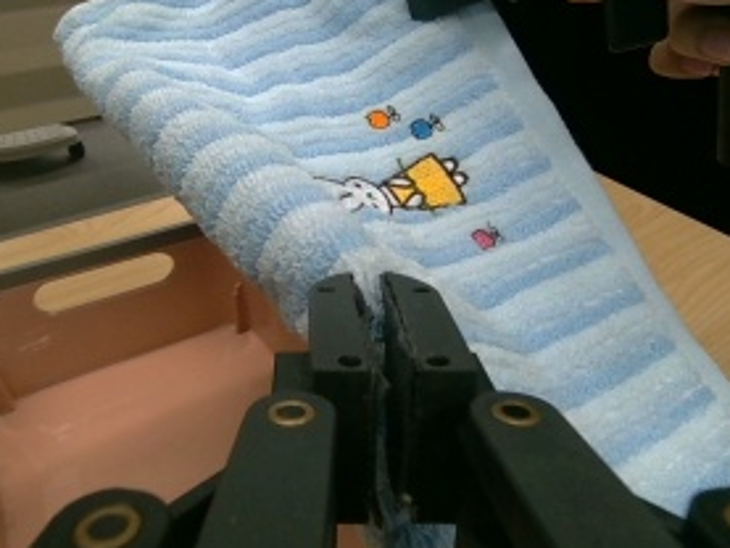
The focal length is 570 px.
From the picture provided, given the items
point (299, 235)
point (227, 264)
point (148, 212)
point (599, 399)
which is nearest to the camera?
point (299, 235)

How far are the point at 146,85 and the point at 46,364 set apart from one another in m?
0.23

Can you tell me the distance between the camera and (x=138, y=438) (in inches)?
12.55

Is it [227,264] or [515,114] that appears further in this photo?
[227,264]

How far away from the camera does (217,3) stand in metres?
0.22

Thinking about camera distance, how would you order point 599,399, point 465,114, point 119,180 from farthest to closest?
point 119,180, point 465,114, point 599,399

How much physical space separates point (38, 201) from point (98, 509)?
178.3cm

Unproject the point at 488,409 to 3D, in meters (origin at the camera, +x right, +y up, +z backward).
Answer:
(0.015, -0.017, -0.073)

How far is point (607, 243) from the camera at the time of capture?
0.663 feet

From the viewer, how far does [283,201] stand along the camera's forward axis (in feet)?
0.46

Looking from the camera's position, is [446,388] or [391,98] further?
[391,98]

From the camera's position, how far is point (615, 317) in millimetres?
193

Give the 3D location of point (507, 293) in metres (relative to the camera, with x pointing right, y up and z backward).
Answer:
(0.045, -0.006, -0.187)

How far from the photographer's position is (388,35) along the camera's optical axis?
0.22 meters

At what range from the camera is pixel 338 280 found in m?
0.11

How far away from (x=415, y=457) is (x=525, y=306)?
4.51 inches

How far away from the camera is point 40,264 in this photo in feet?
1.01

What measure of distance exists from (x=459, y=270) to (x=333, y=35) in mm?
105

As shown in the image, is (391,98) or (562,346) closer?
(562,346)

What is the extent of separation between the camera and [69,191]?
1618mm

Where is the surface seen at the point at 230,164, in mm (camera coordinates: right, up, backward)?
(-37, 29, -152)

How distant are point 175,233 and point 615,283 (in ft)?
0.82

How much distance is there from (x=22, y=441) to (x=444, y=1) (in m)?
0.32
